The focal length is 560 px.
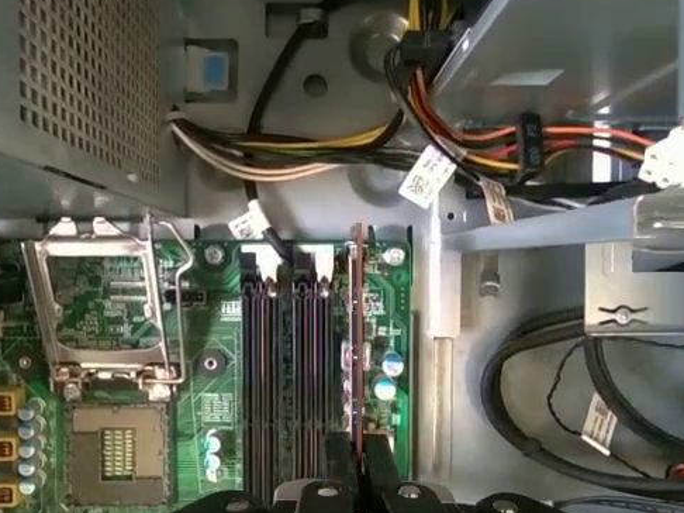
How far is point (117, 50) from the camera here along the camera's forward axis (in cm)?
15.0

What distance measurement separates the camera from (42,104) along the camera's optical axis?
4.15 inches

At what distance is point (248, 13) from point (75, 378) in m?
0.17

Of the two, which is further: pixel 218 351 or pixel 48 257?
pixel 218 351

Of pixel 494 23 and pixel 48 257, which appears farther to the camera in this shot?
pixel 48 257

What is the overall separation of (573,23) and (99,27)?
0.373 feet

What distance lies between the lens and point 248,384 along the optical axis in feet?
0.71

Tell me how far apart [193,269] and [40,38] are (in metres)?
0.12

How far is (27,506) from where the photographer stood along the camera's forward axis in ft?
0.71

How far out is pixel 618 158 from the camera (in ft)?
0.72

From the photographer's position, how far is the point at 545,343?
0.759 feet

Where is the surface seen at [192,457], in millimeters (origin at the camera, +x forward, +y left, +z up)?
(220, 61, -82)

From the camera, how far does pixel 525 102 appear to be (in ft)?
0.64

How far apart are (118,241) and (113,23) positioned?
3.00 inches

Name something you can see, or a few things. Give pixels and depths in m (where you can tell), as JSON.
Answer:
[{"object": "open processor socket", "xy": [121, 448], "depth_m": 0.218}, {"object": "ram", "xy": [358, 344]}]

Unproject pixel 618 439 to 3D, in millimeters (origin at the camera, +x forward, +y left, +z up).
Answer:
(240, -119, -79)

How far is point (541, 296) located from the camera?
0.24m
